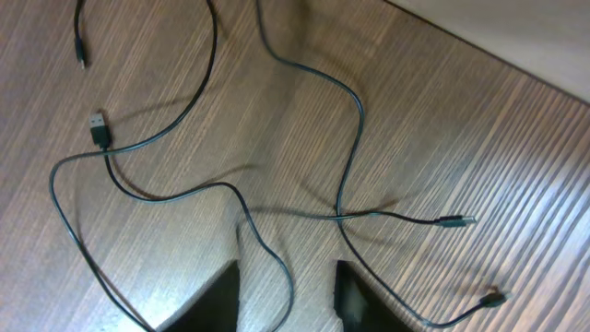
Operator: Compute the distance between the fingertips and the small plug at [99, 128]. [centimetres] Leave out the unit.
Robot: 27.6
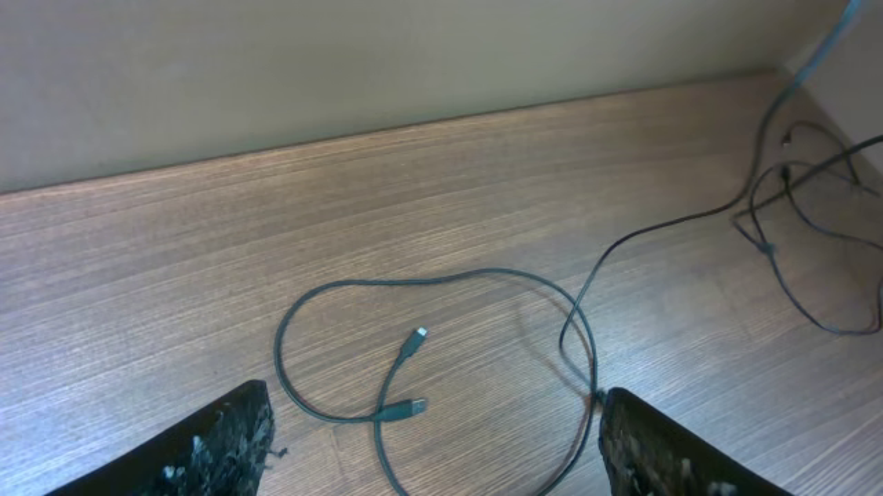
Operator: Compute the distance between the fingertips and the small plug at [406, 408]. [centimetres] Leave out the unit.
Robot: 30.6
